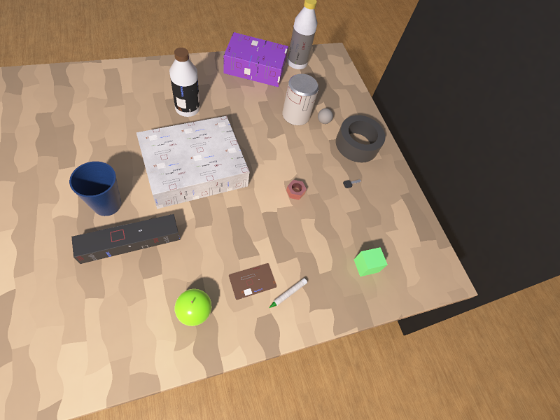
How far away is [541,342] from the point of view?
1613 mm

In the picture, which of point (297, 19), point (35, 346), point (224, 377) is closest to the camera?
point (35, 346)

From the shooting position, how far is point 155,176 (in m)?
0.737

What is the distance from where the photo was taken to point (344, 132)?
34.92 inches

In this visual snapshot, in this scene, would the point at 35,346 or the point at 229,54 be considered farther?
the point at 229,54

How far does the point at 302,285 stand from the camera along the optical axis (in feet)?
2.375

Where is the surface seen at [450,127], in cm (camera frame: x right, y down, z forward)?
(50.5, -24.6, 106.5)

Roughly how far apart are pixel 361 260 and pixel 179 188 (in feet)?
1.316

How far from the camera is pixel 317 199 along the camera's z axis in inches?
33.02

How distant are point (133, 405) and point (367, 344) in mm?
925

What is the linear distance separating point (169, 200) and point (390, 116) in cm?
92.8

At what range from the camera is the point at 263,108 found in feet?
3.124

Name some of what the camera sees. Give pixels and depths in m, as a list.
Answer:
- can (299, 99): 0.856 m
- marker (288, 292): 0.710 m
- box (192, 161): 0.768 m
- card (252, 281): 0.723 m

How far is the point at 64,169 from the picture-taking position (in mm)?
782

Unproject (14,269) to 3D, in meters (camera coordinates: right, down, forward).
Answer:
(-0.494, 0.111, 0.669)

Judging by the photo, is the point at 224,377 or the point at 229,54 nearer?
the point at 229,54

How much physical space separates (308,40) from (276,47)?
0.090 metres

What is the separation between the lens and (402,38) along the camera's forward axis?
1193 mm
